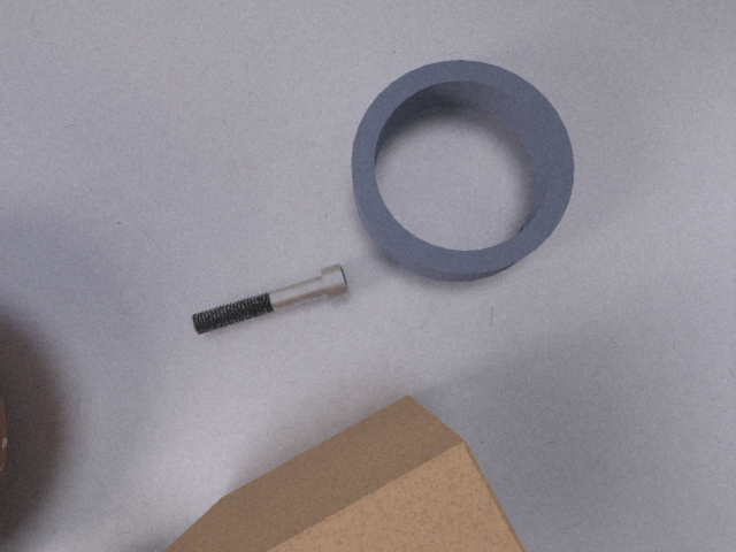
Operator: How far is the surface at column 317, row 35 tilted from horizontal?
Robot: 0°
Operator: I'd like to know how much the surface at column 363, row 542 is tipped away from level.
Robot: 0°
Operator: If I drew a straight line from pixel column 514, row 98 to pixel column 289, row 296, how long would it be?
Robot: 13.1 cm
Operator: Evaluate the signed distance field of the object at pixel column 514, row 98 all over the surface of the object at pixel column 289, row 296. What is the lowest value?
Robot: 1.9 cm
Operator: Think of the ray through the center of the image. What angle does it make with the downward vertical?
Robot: 9°
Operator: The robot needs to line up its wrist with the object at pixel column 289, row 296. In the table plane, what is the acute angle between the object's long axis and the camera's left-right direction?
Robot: 17°
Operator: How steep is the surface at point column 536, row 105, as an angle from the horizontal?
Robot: 0°
